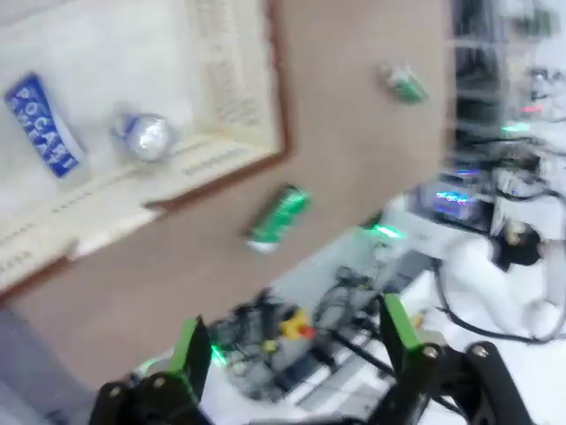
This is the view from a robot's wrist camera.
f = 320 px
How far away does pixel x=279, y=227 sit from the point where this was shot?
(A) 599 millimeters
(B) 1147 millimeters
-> A
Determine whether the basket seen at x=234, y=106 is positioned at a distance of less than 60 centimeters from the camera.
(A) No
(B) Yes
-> B
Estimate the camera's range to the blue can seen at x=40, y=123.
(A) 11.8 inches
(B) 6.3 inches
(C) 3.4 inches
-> A
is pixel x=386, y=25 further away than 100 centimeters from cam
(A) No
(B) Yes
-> A
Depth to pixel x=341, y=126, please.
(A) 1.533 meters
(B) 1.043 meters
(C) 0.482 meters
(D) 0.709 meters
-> D
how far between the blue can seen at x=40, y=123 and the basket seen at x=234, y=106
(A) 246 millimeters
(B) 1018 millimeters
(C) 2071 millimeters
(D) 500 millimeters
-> A
